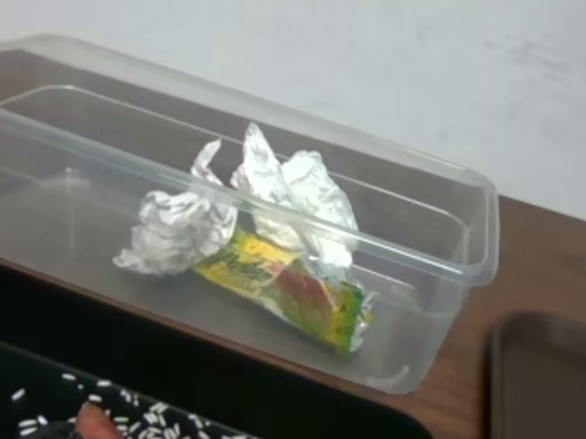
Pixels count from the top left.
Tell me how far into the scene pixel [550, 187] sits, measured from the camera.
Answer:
23.4 in
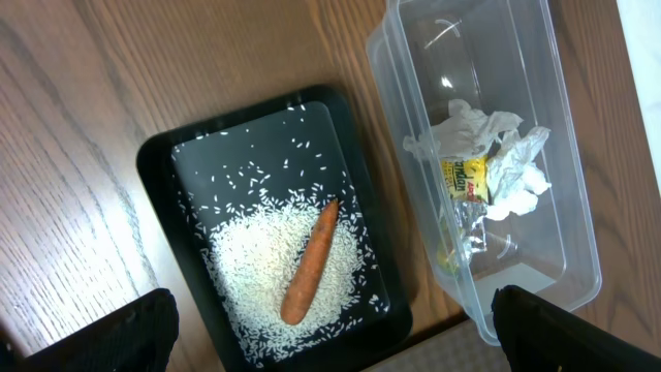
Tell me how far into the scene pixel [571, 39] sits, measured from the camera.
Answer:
15.5 in
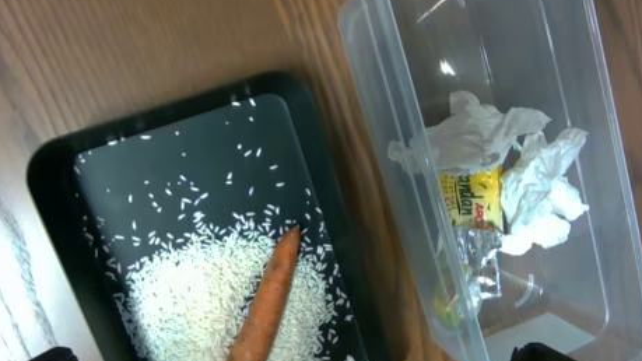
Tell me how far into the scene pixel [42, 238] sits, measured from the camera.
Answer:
12.0 in
